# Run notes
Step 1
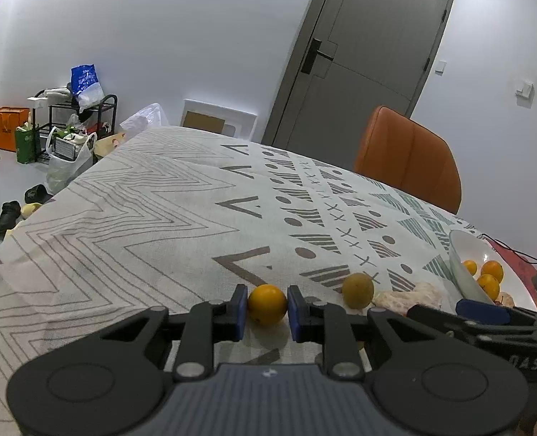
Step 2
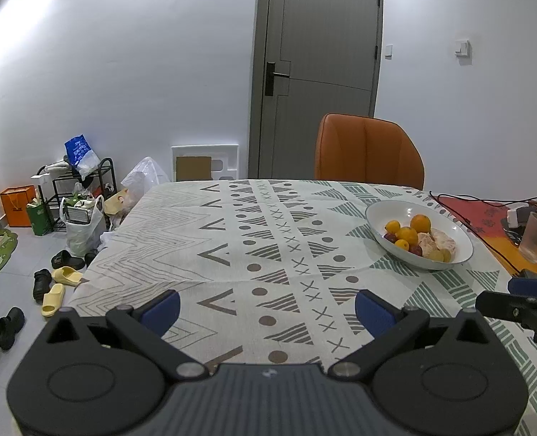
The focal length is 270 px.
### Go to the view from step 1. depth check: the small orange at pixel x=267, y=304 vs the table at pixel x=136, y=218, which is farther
The table.

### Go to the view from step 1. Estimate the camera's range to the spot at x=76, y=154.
115.6 cm.

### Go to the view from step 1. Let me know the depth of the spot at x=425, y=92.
141.0 cm.

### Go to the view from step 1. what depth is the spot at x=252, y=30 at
127.1 cm.

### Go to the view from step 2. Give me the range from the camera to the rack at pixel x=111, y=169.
167.6 cm.

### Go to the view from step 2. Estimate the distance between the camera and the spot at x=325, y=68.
159.3 cm.

